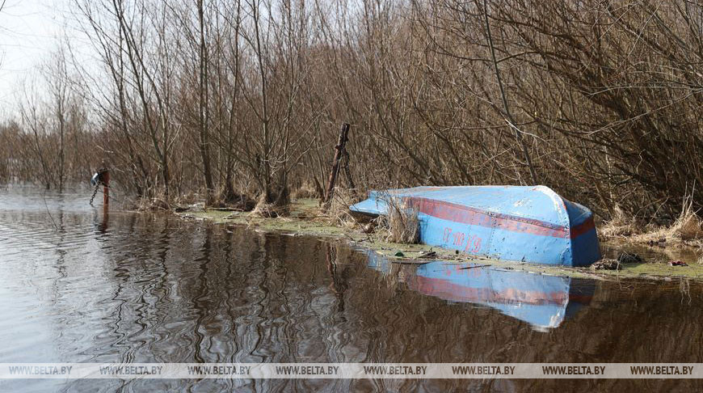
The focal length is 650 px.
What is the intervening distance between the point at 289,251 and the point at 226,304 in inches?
115

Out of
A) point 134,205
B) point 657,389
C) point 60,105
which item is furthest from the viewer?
point 60,105

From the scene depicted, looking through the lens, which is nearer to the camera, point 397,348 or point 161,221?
point 397,348

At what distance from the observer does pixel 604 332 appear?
4078mm

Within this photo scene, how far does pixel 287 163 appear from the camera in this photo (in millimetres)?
12258

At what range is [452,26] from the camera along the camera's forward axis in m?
9.38

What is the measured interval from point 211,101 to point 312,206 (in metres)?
3.04

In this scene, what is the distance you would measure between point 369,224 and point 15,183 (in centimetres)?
1858

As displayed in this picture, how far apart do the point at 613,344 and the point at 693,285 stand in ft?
7.80

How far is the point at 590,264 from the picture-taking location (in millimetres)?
6426

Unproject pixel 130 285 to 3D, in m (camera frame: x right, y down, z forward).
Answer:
(-1.86, 0.74, 5.45)

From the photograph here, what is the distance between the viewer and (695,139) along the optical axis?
8812mm

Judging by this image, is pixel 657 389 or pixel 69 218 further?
pixel 69 218

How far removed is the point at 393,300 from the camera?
5.01 m

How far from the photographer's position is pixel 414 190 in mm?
9484

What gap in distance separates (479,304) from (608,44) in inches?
213

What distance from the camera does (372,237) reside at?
348 inches

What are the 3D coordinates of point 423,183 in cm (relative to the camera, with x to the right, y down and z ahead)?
(129, -24, 1172)

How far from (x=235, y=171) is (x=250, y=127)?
118 cm

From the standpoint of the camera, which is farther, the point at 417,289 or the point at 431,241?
the point at 431,241

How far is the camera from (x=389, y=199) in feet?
28.7

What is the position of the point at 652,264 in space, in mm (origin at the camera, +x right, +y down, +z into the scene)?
(3118, 707, 6727)

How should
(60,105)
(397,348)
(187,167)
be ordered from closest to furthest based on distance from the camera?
(397,348) → (187,167) → (60,105)
